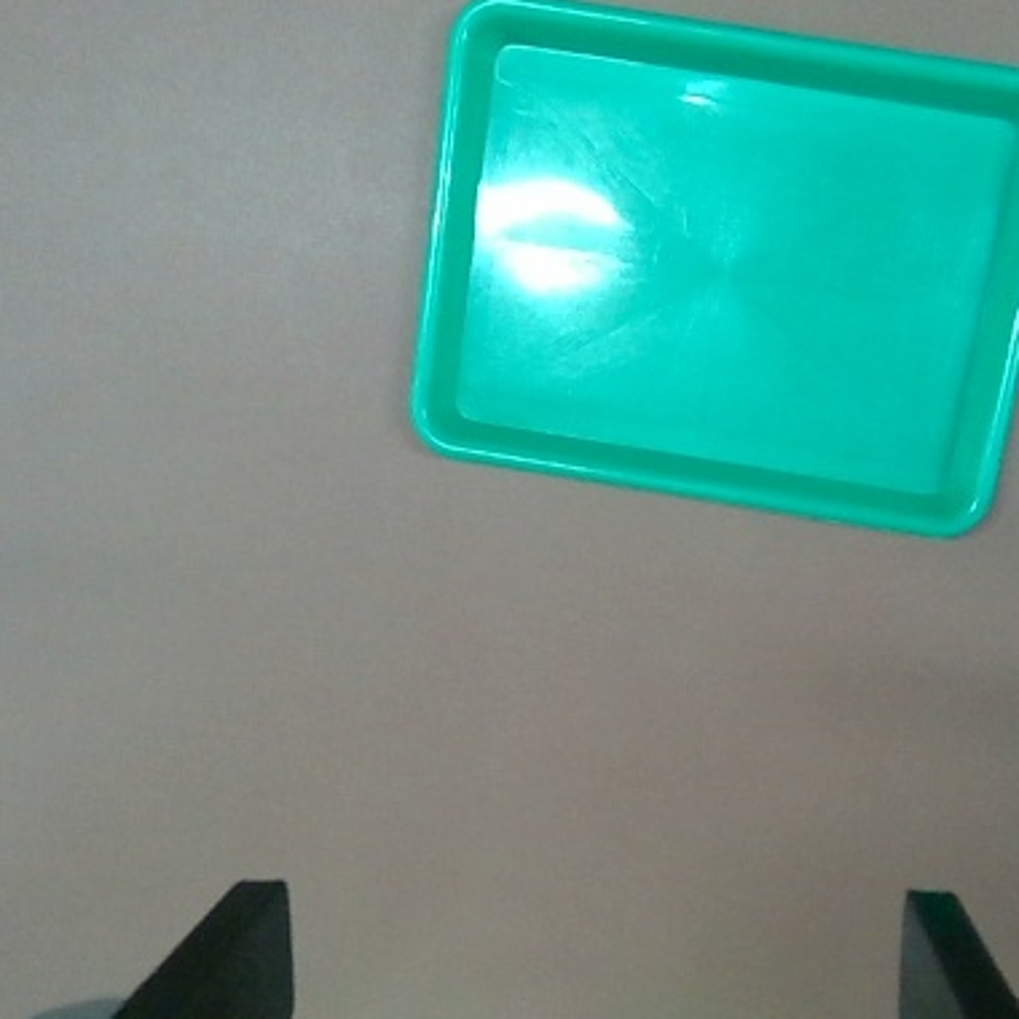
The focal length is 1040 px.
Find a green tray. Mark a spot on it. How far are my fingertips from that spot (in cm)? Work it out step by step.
Where the fingertips would meet: pixel (597, 951), depth ≈ 16.4 cm
Green tray: pixel (736, 258), depth ≈ 59.2 cm
Ahead = object depth - fingertip depth = 59.2 - 16.4 = 42.8 cm
Right of the fingertips ≈ 5.2 cm
Down from the fingertips ≈ -23.3 cm
Straight-line distance = sqrt(ahead^2 + right^2 + down^2) = sqrt(42.8^2 + 5.2^2 + (-23.3)^2) = 49.0 cm
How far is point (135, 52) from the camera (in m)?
0.59
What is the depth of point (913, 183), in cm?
57.8
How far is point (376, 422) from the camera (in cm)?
62.4
